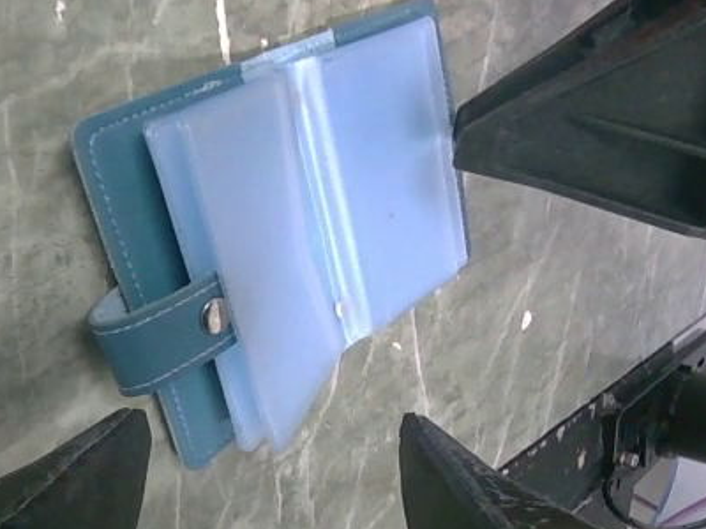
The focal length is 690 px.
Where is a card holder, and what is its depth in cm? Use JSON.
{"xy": [279, 189], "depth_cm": 19.8}
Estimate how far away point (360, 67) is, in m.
0.219
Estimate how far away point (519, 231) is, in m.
0.325
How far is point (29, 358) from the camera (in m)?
0.171
